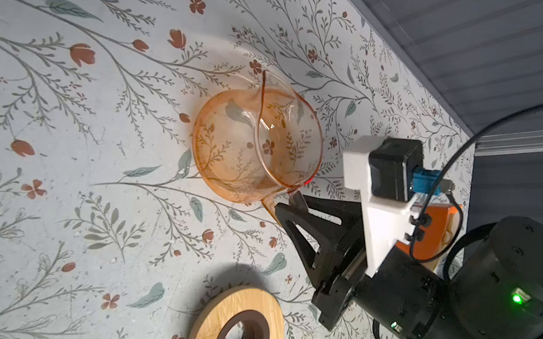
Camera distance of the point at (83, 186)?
About 253 millimetres.
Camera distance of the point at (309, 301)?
About 374 millimetres.
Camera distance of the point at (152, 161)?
About 281 millimetres.
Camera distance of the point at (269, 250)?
About 344 millimetres.
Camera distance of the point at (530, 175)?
About 660 millimetres.
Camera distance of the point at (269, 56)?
About 354 millimetres.
